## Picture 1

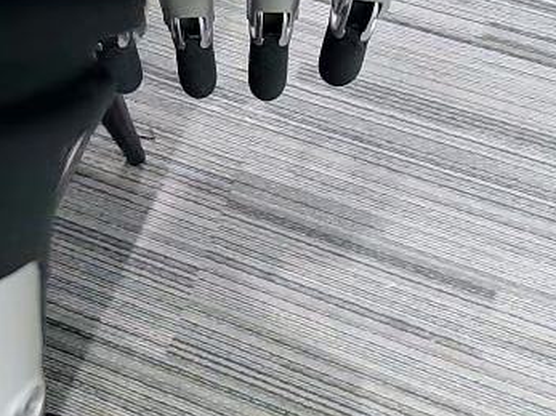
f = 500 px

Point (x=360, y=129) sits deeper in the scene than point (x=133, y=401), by 4.6 inches.
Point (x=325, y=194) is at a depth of 23.9 inches.
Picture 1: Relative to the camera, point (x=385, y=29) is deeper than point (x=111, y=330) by 5.7 inches.
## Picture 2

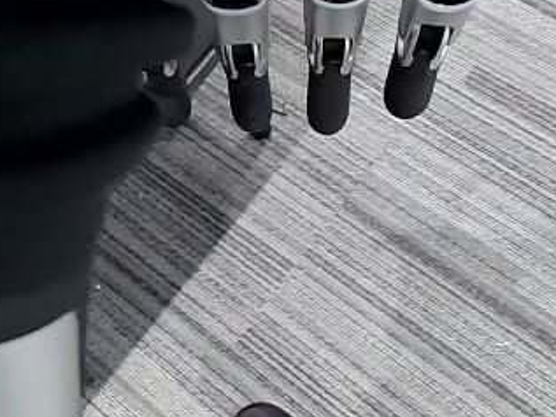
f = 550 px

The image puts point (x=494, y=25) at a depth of 25.1 inches.
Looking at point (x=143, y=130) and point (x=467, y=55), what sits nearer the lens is point (x=143, y=130).
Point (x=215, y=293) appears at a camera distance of 22.5 inches.
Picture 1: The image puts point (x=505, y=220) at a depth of 24.3 inches.
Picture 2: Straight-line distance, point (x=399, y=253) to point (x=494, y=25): 11.3 inches.
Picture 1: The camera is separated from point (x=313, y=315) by 22.2 inches.
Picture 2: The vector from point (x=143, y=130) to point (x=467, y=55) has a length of 24.9 inches.
